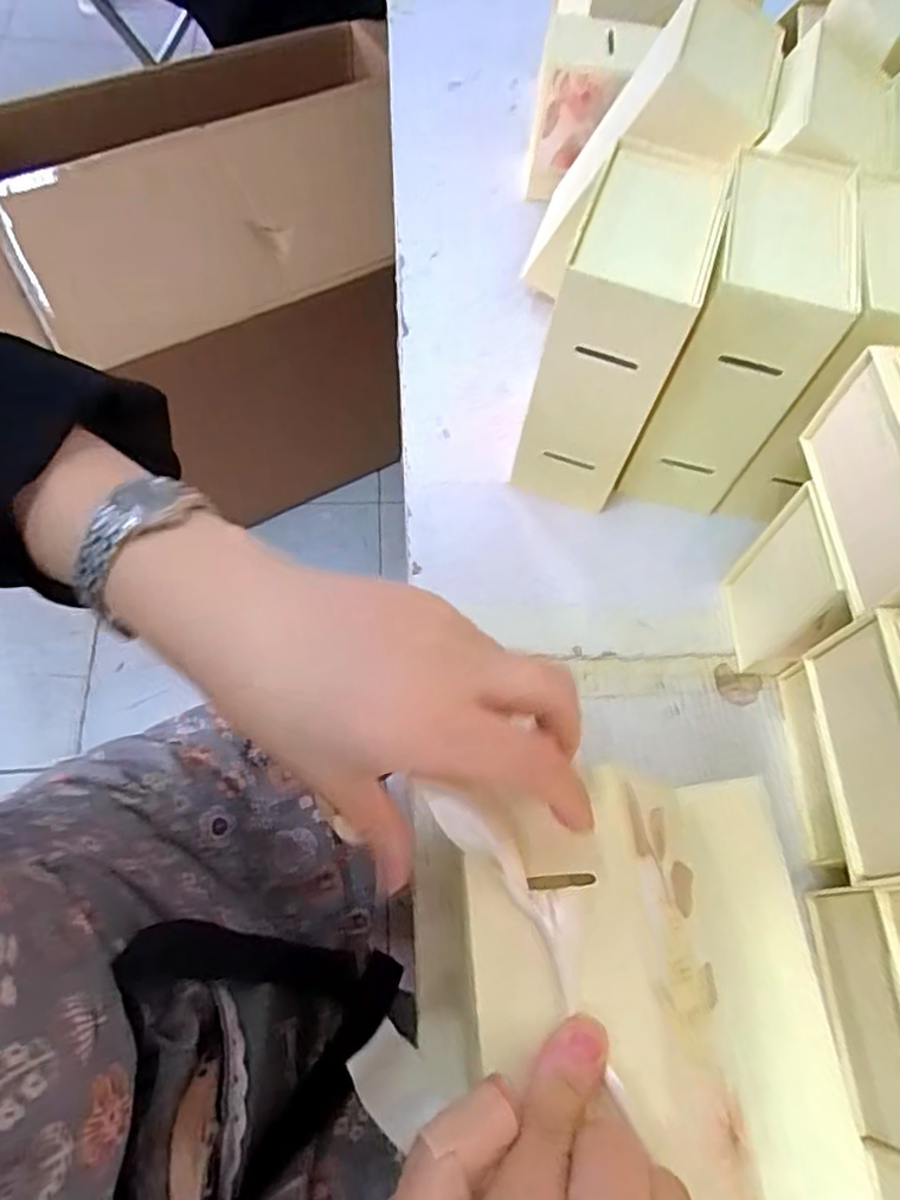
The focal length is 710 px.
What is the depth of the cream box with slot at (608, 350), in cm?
38.7
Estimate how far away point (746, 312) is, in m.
0.355
